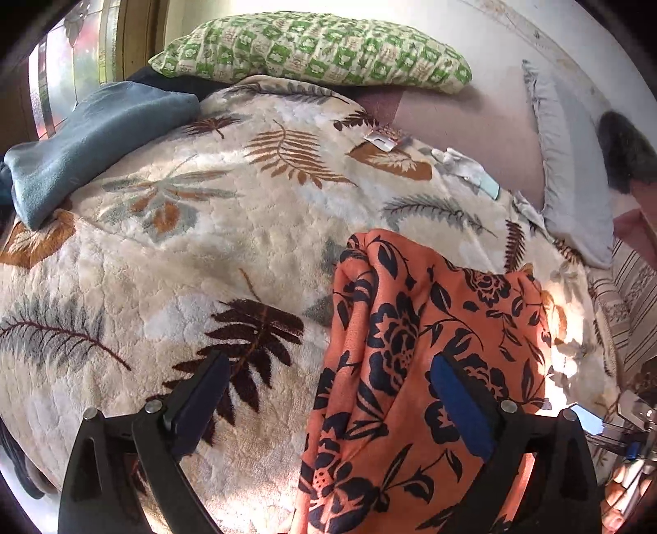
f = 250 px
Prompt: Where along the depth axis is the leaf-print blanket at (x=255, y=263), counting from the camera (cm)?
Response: Somewhere near 19.8 cm.

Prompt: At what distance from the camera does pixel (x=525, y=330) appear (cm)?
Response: About 18.4 cm.

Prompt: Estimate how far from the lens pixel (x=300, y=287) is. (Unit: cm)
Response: 20.0 cm or so.

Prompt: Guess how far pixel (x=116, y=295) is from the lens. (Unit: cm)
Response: 14.2 cm from the camera.

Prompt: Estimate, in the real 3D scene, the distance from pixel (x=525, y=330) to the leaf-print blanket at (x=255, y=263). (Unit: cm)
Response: 25.7 cm

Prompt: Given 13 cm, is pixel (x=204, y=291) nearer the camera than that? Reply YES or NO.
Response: NO.

